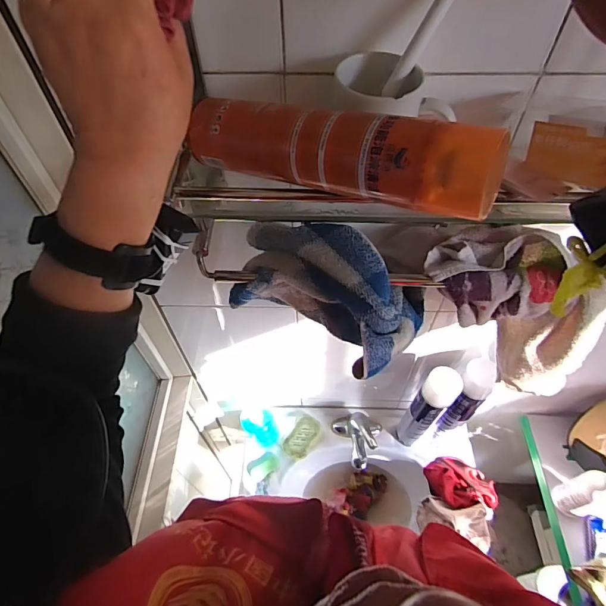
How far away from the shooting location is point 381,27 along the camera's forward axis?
0.369 m

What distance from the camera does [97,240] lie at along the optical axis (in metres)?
0.256

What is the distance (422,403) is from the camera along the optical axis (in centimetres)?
81.4

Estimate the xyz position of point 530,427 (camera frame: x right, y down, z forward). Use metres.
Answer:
(0.557, 0.306, 1.003)

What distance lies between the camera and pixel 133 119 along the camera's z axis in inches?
9.07

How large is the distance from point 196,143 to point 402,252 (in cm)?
29.7

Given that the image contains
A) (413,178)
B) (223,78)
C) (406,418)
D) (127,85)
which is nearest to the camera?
(127,85)

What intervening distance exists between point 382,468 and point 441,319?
1.658ft

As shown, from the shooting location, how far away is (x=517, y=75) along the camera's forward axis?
15.79 inches

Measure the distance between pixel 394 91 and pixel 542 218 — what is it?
177 millimetres

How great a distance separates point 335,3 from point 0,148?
0.376 m

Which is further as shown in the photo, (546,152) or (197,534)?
(546,152)

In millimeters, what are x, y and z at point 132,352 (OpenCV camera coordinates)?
(-321, 94, 769)

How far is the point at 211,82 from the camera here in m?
0.411

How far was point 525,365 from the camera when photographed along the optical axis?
21.79 inches

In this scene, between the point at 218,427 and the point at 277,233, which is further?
the point at 218,427

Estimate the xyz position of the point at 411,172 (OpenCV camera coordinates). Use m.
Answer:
(0.075, -0.091, 0.284)

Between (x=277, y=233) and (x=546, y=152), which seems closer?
(x=546, y=152)

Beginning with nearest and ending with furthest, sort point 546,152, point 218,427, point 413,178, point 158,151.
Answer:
1. point 158,151
2. point 413,178
3. point 546,152
4. point 218,427

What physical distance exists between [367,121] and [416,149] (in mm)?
47

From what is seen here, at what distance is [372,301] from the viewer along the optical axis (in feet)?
1.411

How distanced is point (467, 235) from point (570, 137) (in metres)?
0.154

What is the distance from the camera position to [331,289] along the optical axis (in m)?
0.439
